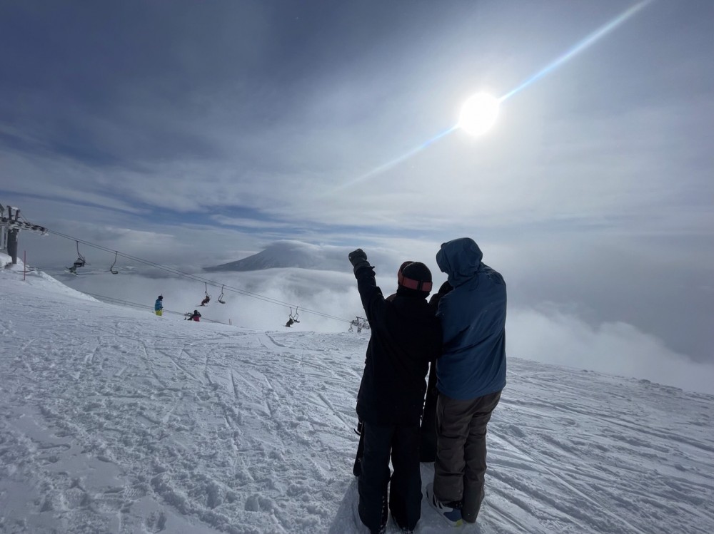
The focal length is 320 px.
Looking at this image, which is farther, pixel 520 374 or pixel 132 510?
pixel 520 374

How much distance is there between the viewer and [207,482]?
3.05 meters

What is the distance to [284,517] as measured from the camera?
8.91 ft

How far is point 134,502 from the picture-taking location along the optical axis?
2750 millimetres

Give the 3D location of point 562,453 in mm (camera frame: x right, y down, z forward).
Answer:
(2626, 2385, 4082)

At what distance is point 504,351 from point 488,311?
0.45 m

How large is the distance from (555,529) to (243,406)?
396cm

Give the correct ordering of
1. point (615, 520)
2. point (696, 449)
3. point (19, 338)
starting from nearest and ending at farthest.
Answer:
point (615, 520) → point (696, 449) → point (19, 338)

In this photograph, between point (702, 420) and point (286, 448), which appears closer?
point (286, 448)

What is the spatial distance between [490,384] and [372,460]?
3.71 feet

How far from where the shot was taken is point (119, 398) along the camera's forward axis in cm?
461

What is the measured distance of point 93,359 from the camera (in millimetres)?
6145

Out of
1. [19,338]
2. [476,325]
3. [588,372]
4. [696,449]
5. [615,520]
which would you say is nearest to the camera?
[476,325]

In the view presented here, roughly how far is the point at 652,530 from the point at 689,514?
64 centimetres

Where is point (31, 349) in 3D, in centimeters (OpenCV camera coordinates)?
(-655, 167, 645)

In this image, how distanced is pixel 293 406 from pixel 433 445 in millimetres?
2277

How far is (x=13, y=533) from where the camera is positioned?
92.9 inches

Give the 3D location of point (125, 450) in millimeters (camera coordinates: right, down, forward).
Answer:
(-2480, 1972, 3428)

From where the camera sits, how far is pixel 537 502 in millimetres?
3146

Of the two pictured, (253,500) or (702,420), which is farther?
(702,420)

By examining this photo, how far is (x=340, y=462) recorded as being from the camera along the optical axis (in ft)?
11.6

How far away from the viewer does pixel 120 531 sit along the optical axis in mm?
2475

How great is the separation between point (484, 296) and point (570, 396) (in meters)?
5.65
